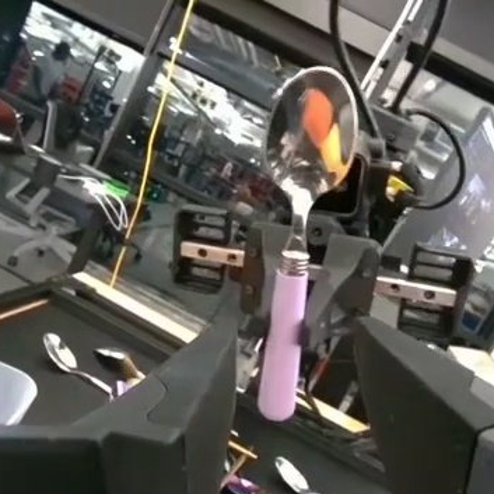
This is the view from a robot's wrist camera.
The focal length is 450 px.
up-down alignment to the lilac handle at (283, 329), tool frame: down: 4 centimeters
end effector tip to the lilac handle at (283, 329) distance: 9 centimeters
